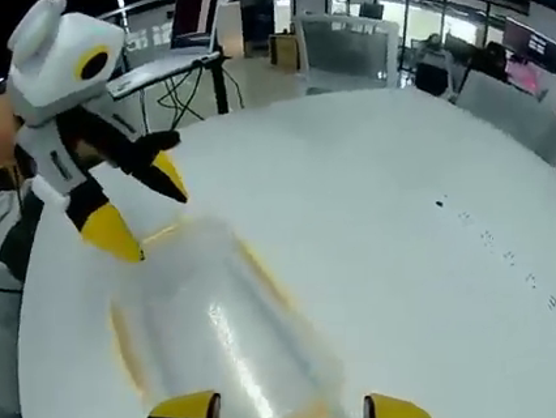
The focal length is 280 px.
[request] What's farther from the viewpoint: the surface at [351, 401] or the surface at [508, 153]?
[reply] It's the surface at [508, 153].
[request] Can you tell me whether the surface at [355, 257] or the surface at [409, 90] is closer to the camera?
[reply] The surface at [355, 257].
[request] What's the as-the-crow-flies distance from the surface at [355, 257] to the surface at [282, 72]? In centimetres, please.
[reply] approx 469.2 cm
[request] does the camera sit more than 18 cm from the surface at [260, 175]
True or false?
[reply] True
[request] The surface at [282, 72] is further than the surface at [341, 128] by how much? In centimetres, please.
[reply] by 376.7 cm
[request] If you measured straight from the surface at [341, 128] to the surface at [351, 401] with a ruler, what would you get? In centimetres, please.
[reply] They're about 48.4 cm apart.
